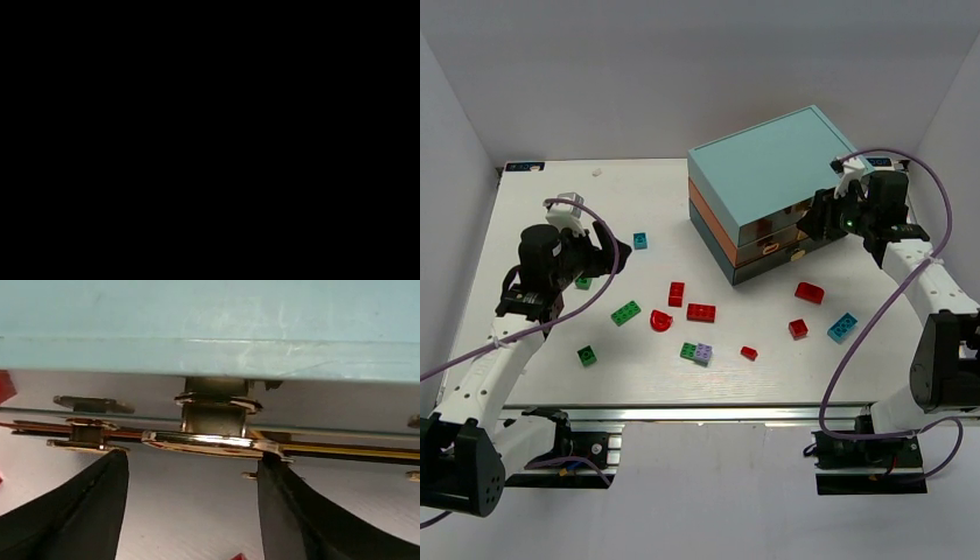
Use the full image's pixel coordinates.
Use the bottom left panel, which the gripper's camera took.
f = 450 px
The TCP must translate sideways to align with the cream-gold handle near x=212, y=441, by 0.007 m right.
